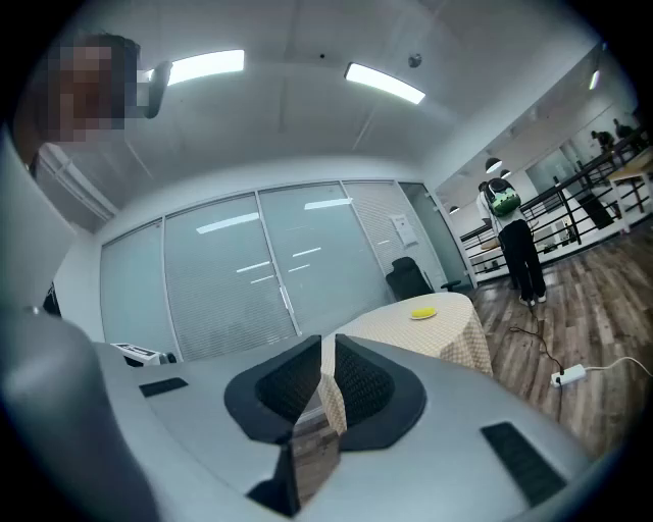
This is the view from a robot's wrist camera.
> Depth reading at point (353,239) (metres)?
~1.73m.
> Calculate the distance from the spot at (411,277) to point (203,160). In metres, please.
~2.93m.
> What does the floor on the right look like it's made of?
Wood or wood-look planks
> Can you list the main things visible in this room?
Gripper, covered table, yellow object, black chair, glass panels, people, power strip, railing, ceiling lights
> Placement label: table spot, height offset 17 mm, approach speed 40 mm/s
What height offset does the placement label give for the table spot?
17 mm
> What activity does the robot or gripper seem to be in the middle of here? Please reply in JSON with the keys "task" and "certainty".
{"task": "possibly approaching or reaching toward a yellow object on a cloth-covered table", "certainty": "low"}
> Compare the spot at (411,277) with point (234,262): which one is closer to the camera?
Point (234,262).
